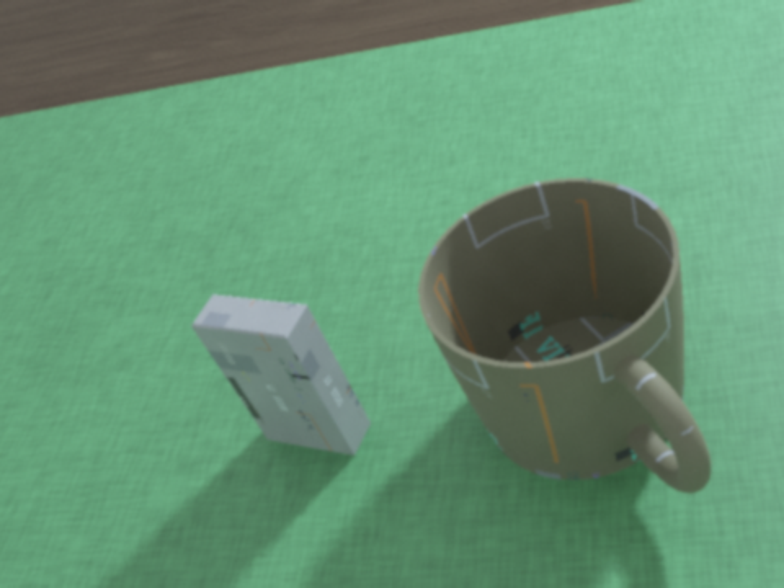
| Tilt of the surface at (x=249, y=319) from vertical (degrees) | 90 |
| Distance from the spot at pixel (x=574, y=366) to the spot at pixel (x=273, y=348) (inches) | 4.3 |
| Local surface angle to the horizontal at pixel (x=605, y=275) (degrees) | 84 |
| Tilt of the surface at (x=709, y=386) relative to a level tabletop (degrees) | 0 |
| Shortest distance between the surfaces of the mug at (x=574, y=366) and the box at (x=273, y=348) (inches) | 1.6 |
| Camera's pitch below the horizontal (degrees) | 41 |
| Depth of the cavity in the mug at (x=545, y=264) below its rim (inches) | 2.6 |
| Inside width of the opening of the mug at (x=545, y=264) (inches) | 3.3 |
